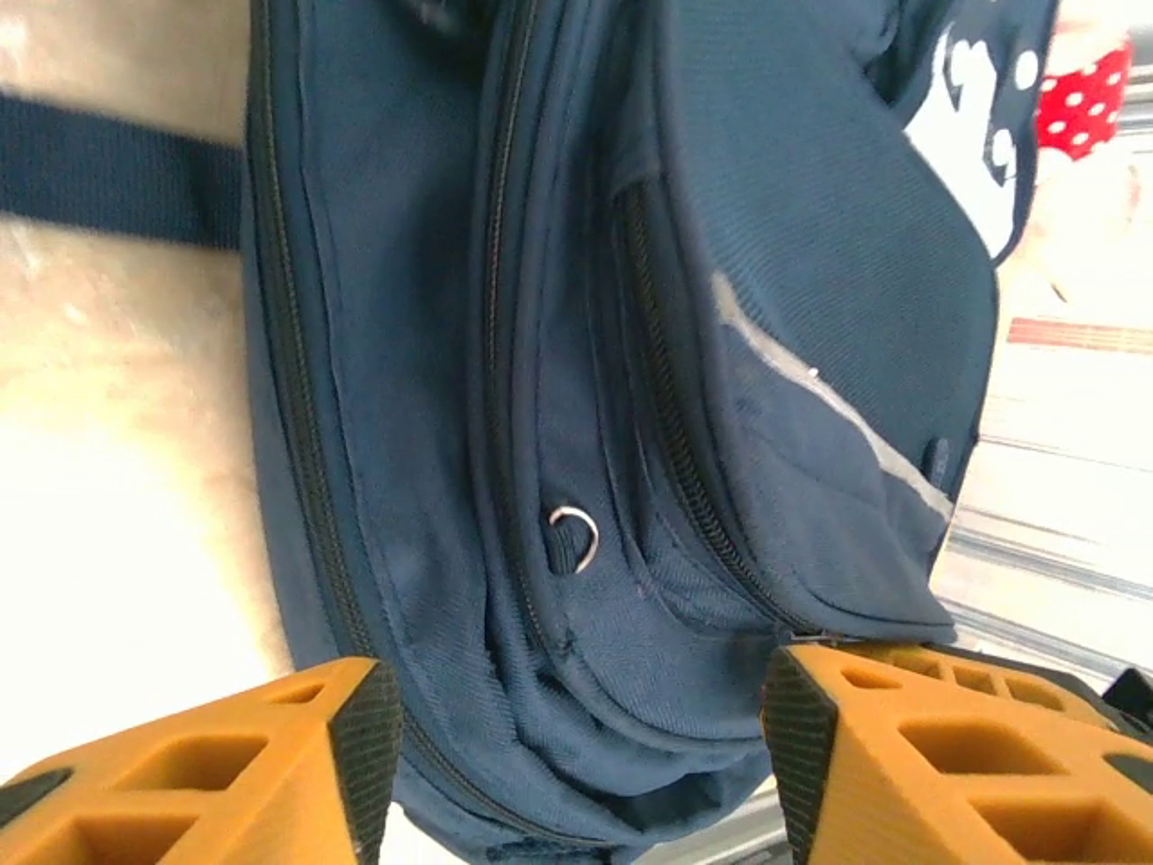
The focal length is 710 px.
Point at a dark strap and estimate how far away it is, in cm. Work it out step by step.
Location: (78, 170)
Endpoints: (104, 231), (130, 122)
Apparent size = √((130 - 104)² + (231 - 122)²) = 112 px
Actual size ≈ 2.4 cm
Depth = focal length × actual size / apparent size = 710 × 2.4 / 112 = 15.2 cm
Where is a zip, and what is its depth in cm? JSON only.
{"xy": [281, 301], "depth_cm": 12.8}
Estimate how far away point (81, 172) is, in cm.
14.3
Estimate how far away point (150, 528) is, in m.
0.166
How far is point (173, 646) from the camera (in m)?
0.175
